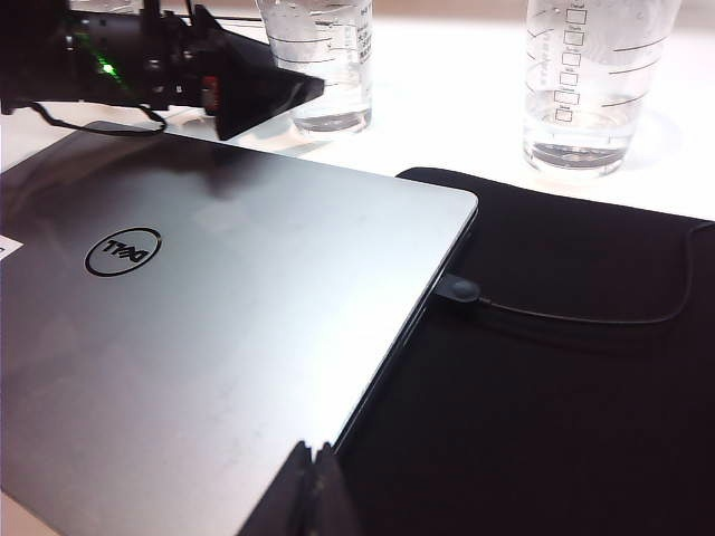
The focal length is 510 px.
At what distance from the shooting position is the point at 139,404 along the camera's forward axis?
203mm

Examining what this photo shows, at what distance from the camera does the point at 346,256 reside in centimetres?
25.6

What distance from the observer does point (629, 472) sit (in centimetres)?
18.0

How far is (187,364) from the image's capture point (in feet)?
0.707

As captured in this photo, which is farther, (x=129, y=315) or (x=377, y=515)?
(x=129, y=315)

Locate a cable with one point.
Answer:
(459, 289)

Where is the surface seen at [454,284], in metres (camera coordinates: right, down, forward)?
(0.043, 0.008, 0.241)

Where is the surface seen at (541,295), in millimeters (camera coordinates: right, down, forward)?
(86, 14, 245)

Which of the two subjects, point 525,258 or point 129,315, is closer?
point 129,315

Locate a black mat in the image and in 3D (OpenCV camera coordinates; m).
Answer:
(559, 379), at (0.081, 0.047, 0.211)

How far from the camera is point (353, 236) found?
0.267 meters

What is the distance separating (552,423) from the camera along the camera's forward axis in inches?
7.73

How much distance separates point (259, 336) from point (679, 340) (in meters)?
0.182

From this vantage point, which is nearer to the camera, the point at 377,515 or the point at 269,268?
the point at 377,515

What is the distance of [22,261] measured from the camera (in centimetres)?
28.2

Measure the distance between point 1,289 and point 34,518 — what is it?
13.9cm

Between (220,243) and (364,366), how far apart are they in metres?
0.116

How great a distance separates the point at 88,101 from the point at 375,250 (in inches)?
8.52

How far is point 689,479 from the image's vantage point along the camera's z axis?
17.6cm
